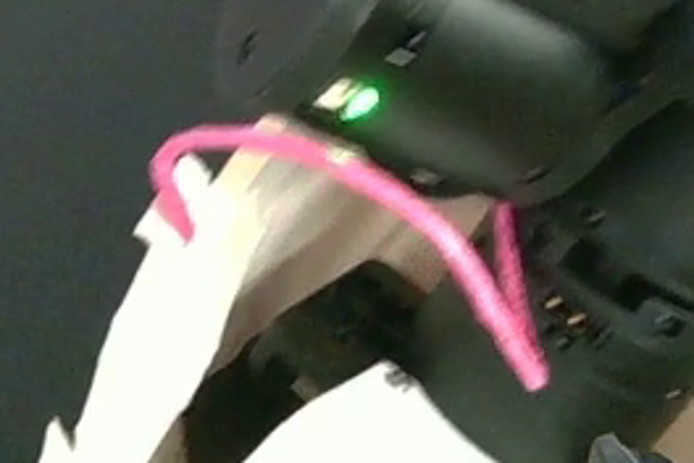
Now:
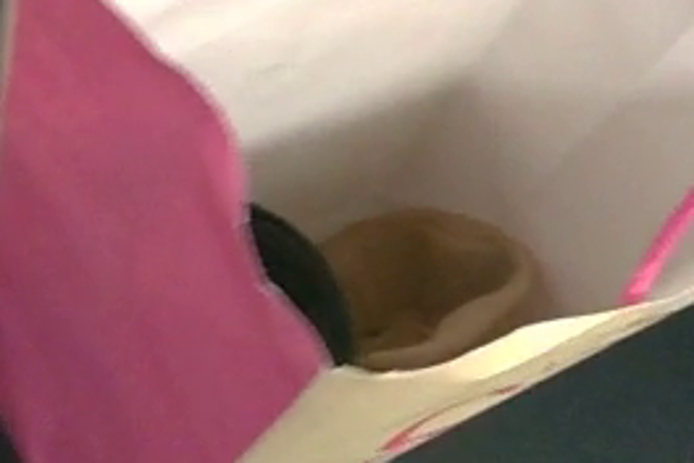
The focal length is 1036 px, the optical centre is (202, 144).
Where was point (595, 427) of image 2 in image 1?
hidden
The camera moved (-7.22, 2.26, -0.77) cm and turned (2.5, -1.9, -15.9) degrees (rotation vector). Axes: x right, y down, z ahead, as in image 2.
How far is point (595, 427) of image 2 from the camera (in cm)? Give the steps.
Match in image 1: hidden, so can't triangulate
Estimated depth ≈ 46.5 cm
